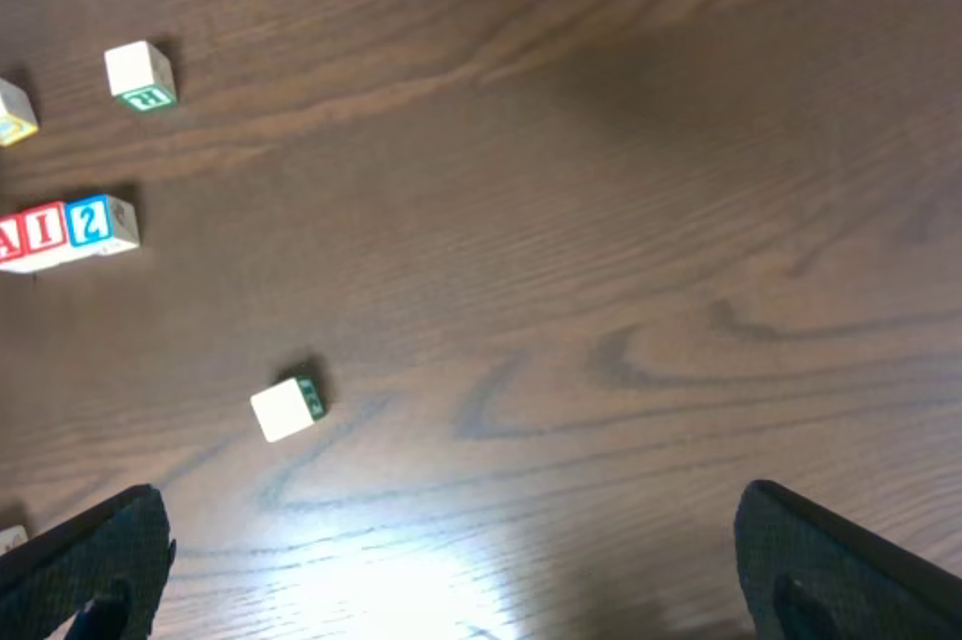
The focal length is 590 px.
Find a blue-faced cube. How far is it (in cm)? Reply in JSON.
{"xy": [97, 216], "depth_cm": 36.9}
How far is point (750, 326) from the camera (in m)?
0.36
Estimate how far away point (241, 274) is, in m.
0.39
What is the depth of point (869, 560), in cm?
6.5
